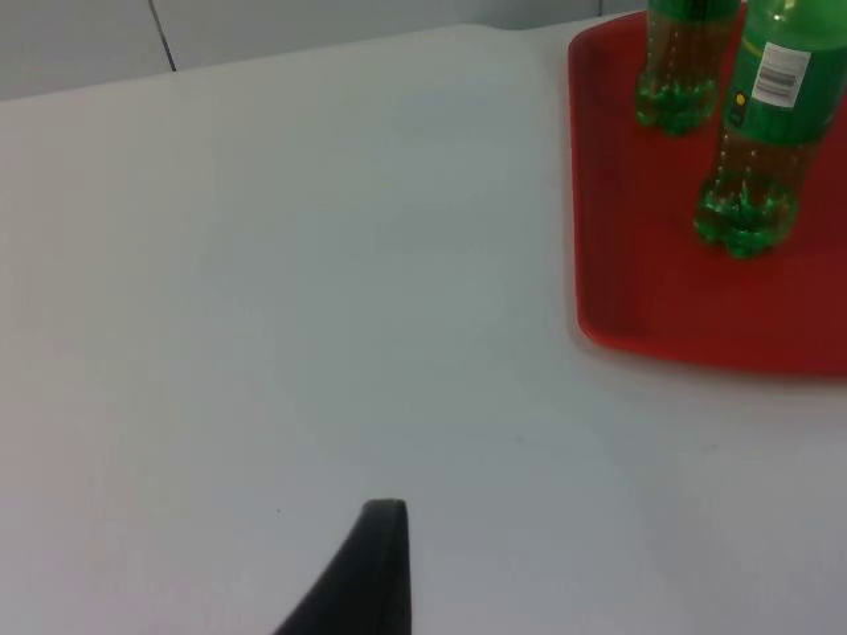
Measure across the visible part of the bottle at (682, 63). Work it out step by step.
Real span ≈ 5.2 cm
Endpoints: (647, 59), (721, 69)
Apparent span = sqrt((721 - 647)^2 + (69 - 59)^2) = 75 px
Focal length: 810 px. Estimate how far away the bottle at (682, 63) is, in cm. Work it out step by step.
Depth = focal length * real span / apparent span = 810 * 5.2 / 75 = 56.2 cm
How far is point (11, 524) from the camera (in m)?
0.443
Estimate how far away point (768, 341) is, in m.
0.490
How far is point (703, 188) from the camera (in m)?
0.534
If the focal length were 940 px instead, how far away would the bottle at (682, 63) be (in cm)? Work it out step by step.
Depth = focal length * real span / apparent span = 940 * 5.2 / 75 = 65.2 cm
